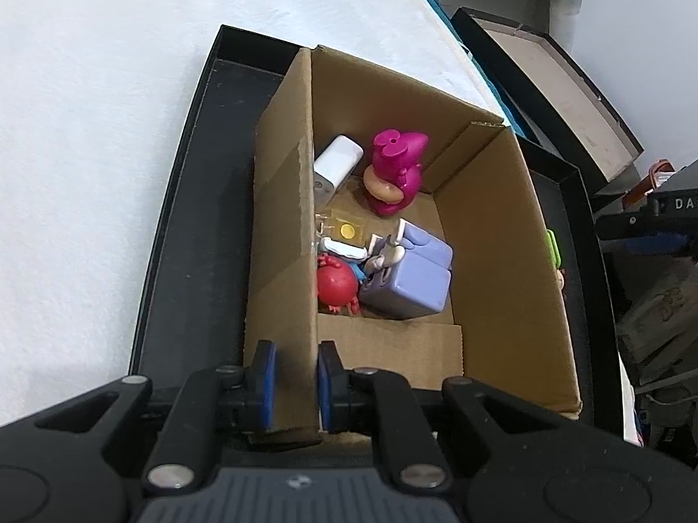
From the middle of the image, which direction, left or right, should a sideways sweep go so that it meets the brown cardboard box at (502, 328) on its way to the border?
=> Right.
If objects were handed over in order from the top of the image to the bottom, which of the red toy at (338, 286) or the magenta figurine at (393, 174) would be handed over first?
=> The magenta figurine.
